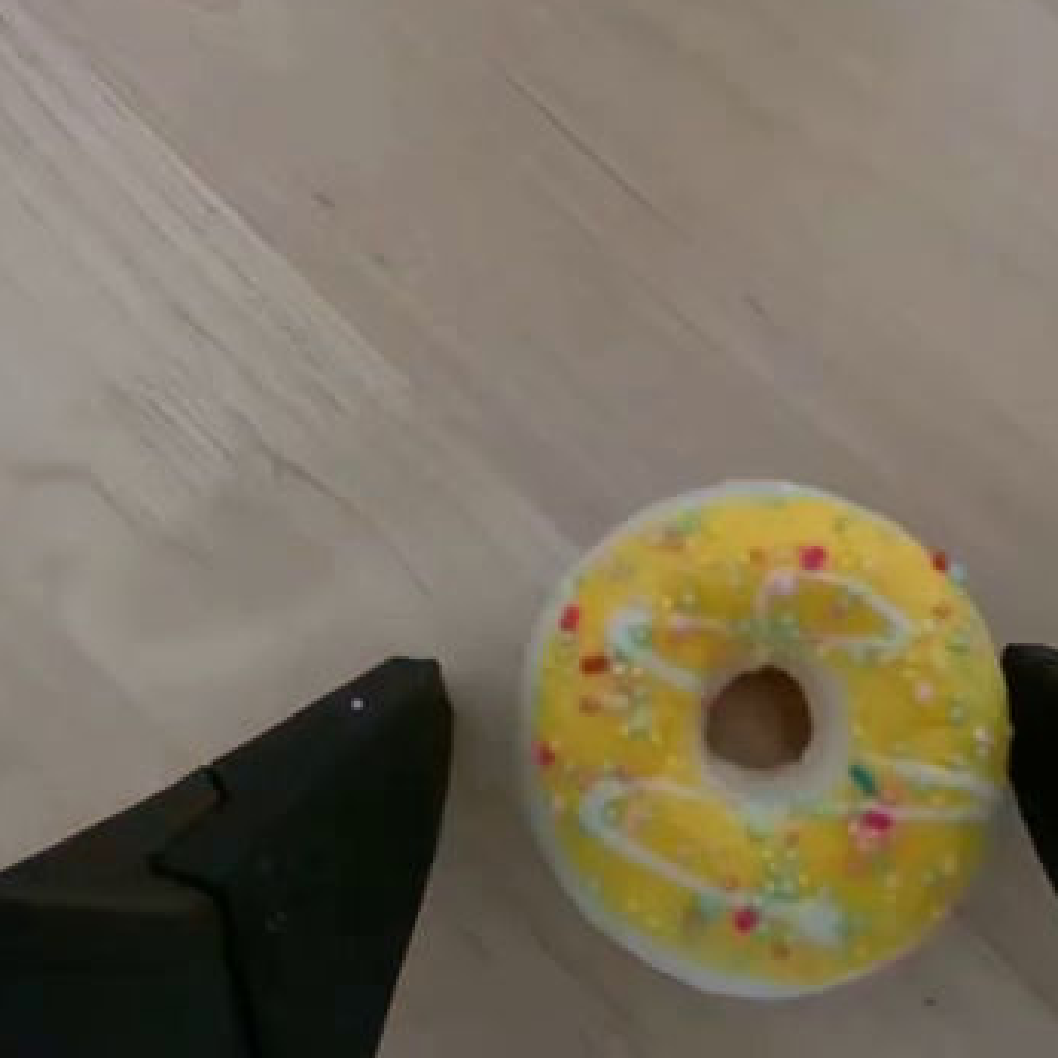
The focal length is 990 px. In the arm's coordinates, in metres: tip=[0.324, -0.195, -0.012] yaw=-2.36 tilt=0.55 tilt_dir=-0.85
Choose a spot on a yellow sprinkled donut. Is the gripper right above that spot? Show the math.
Yellow sprinkled donut: pixel (766, 721)
Spot straight below the gripper: (728, 681)
Offset right in the image: about 0.002 m
Offset up in the image: about -0.004 m
Image right, in the arm's axes = (cos(yaw), sin(yaw)) = (cos(-2.36), sin(-2.36)) = (-0.710, -0.704)
Image up, in the arm's axes = (-sin(yaw), cos(yaw)) = (0.704, -0.710)
Move = offset right * image right + offset up * image up = 0.002 * (-0.710, -0.704) + (-0.004) * (0.704, -0.710) = (-0.004, 0.001) m
Goal = tip + move = (0.324, -0.195) + (-0.004, 0.001) = (0.320, -0.194) m
Length of the move = sqrt((-0.004)^2 + 0.001^2) = 0.004 m
Lined up (within 0.02 m)? 0.004 < 0.02, so yes
